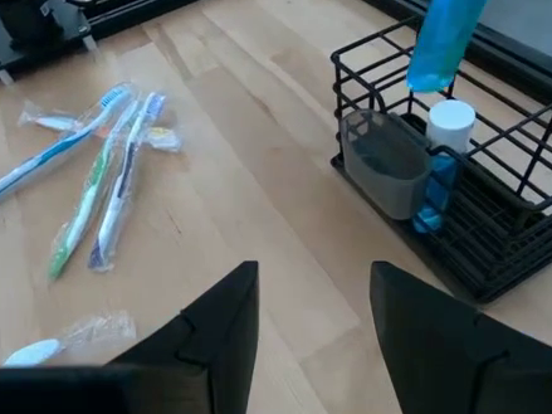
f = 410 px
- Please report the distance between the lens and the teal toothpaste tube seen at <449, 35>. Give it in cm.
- The teal toothpaste tube seen at <449, 35> is at a depth of 18.5 cm.
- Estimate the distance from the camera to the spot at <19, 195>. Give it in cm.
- Along the camera's viewing axis, the spot at <19, 195> is 36.6 cm out.
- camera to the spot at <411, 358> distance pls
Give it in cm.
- Looking through the camera, the spot at <411, 358> is about 8.1 cm away.
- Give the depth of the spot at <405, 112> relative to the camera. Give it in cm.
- The spot at <405, 112> has a depth from the camera of 35.7 cm.
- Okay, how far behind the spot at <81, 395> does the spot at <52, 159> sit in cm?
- Measured from the camera, the spot at <52, 159> sits behind the spot at <81, 395> by 35.5 cm.
